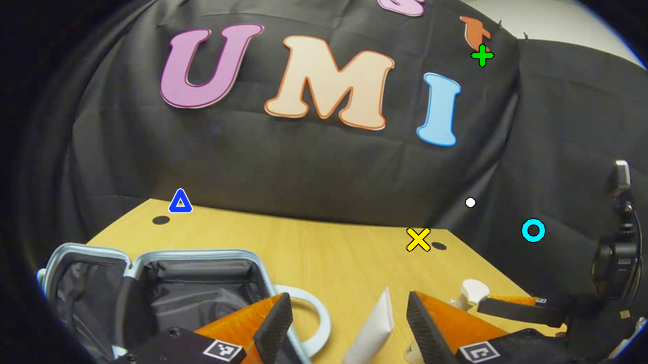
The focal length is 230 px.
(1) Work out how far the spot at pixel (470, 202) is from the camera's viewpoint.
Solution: 73.4 cm.
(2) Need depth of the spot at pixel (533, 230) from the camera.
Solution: 48.4 cm.
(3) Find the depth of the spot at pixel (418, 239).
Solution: 67.3 cm.
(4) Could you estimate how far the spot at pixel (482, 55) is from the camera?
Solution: 56.8 cm.
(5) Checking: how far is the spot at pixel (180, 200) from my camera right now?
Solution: 61.0 cm.
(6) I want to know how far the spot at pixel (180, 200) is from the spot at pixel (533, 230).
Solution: 115.8 cm.
